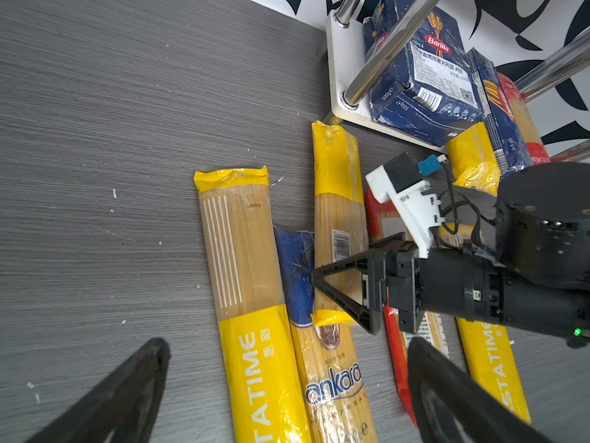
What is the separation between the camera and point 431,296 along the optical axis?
0.728ft

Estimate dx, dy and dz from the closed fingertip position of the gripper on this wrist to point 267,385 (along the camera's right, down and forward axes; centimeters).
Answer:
(-2.0, 8.5, 12.4)

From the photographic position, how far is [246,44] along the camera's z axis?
1.274ft

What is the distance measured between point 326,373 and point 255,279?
0.115 meters

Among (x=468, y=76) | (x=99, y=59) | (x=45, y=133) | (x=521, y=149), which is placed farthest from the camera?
(x=521, y=149)

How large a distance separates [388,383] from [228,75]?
44.4 cm

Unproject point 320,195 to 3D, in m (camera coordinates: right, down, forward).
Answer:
(0.032, -0.031, 0.311)

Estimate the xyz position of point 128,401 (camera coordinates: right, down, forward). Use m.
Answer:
(-0.052, 0.052, 0.077)

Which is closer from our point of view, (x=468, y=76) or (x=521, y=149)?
(x=468, y=76)

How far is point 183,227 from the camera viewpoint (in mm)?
268

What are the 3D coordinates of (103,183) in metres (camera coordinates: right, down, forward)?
(-0.199, -0.037, 0.247)

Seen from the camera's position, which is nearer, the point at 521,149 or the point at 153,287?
the point at 153,287

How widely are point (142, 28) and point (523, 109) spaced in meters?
0.696

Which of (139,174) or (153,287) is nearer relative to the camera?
(153,287)

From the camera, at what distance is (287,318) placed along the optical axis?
0.262 metres

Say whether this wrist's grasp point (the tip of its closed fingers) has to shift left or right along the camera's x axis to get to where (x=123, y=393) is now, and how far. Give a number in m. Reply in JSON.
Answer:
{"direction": "left", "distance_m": 0.047}

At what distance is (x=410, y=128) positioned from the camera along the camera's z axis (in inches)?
14.81

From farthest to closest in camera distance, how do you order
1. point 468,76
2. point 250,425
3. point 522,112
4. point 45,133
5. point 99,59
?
point 522,112
point 468,76
point 99,59
point 45,133
point 250,425

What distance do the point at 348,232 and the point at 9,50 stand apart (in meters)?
0.416

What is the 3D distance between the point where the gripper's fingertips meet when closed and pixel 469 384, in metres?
0.058

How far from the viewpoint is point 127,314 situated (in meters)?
0.225

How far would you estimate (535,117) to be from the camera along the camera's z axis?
68.7 centimetres

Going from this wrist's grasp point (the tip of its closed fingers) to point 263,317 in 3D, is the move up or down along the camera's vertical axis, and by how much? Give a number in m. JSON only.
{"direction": "down", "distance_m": 0.036}

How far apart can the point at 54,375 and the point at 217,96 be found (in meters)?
0.324

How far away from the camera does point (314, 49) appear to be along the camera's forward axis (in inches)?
17.91

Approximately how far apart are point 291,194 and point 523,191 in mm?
232

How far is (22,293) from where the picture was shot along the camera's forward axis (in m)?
0.199
